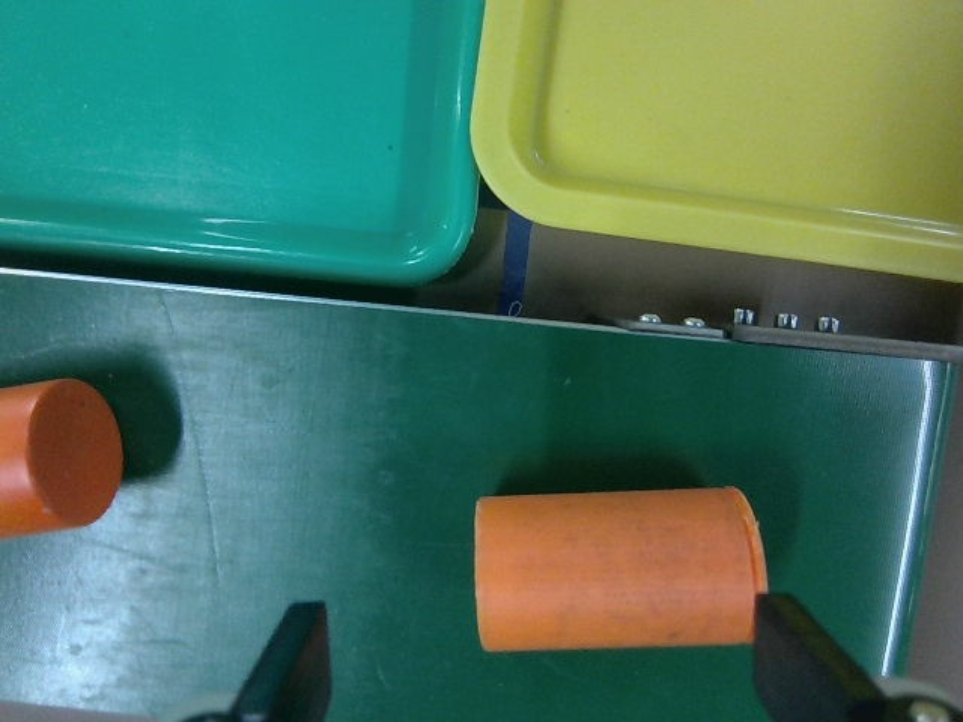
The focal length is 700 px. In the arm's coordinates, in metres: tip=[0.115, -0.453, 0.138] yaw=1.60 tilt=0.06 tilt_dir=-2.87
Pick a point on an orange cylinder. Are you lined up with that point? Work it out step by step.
Orange cylinder: pixel (620, 567)
Where the gripper would land: (528, 557)
Gap right in the image ≈ 0.025 m
Gap up in the image ≈ -0.003 m
Image right, in the arm's axes = (cos(yaw), sin(yaw)) = (cos(1.60), sin(1.60)) = (-0.029, 1.000)
Image up, in the arm's axes = (-sin(yaw), cos(yaw)) = (-1.000, -0.029)
Move = gap right · image right + gap up · image up = 0.025 · (-0.029, 1.000) + (-0.003) · (-1.000, -0.029) = (0.002, 0.025) m
New position = tip + move = (0.115, -0.453) + (0.002, 0.025) = (0.117, -0.428) m
Length of the move = √(0.002² + 0.025²) = 0.025 m
Lined up (within 0.02 m)? 0.025 ≥ 0.02, so no
